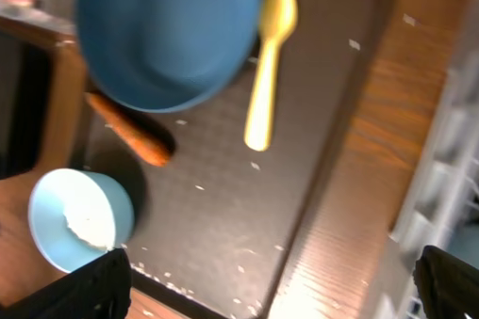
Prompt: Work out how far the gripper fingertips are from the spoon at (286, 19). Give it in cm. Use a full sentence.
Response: From the fingertips, the distance to the spoon at (286, 19) comes to 26.3 centimetres.

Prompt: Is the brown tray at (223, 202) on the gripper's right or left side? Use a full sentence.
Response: In the photo, the brown tray at (223, 202) is found to the left of the gripper.

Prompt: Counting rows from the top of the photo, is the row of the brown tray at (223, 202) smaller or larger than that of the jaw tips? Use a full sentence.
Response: The row number is smaller for the brown tray at (223, 202).

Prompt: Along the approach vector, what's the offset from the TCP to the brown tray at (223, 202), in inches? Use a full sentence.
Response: Along the tool axis, the brown tray at (223, 202) sits beyond the tool tip by 8.4 inches.

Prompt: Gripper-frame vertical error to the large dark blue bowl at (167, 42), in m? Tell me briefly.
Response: Shift 0.052 metres up.

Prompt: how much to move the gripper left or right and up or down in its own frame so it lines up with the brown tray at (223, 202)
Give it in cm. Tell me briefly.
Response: You'd move 4.9 centimetres to the left and 10.8 centimetres down.

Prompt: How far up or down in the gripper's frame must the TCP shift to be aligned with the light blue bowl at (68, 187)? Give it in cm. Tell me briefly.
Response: Move the gripper 10.5 centimetres down.

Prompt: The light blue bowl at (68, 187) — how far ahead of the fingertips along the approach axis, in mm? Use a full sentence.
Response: Along the gripper's pointing direction, the light blue bowl at (68, 187) lies ahead of the fingertips by 239 millimetres.

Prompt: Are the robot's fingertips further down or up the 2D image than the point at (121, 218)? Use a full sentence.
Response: In the 2D image, the robot's fingertips appear further down.

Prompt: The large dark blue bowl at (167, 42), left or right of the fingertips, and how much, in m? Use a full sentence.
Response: For the fingers to line up with the large dark blue bowl at (167, 42), the hand should shift 0.112 metres to the left.

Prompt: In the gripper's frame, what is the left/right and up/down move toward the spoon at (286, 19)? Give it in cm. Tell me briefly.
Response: Move 1.6 centimetres to the right and 7.5 centimetres up.

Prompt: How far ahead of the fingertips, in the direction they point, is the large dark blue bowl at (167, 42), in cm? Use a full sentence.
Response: The fingertips would draw level with the large dark blue bowl at (167, 42) after a forward move of 28.8 centimetres.

